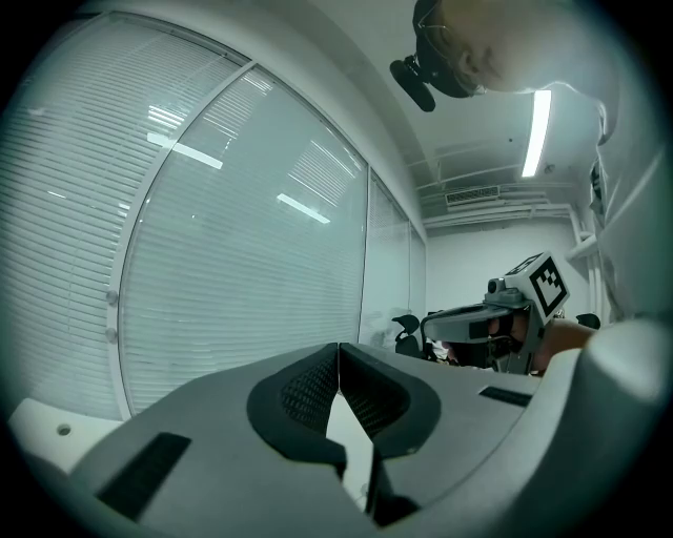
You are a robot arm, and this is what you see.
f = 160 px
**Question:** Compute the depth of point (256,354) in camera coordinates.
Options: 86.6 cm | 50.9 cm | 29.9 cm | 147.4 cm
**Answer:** 50.9 cm

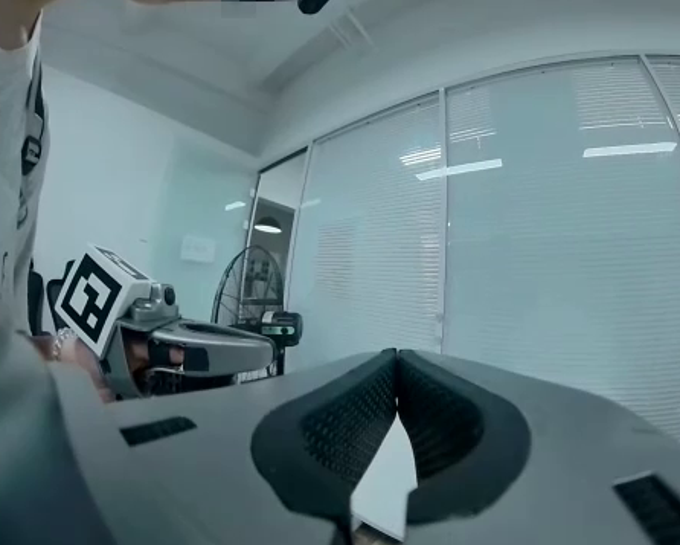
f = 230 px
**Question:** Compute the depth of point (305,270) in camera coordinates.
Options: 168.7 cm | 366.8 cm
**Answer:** 168.7 cm

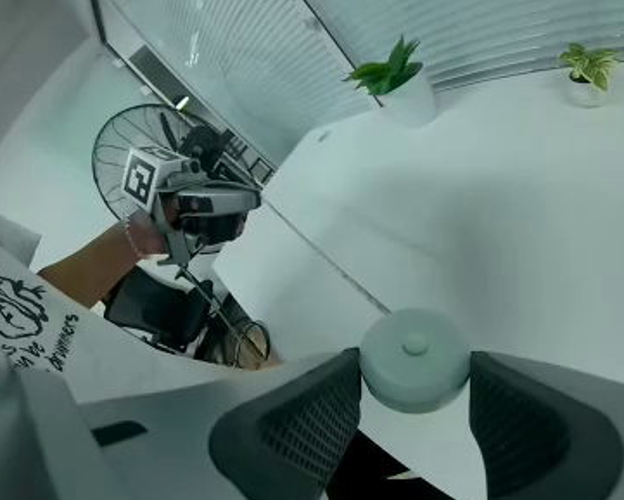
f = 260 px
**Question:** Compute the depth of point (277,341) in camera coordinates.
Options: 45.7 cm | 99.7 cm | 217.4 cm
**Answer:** 45.7 cm

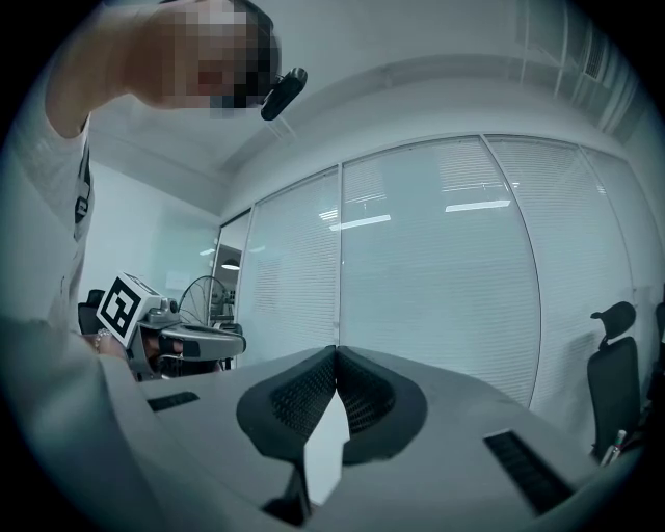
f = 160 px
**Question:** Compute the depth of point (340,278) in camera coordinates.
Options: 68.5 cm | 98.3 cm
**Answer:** 98.3 cm

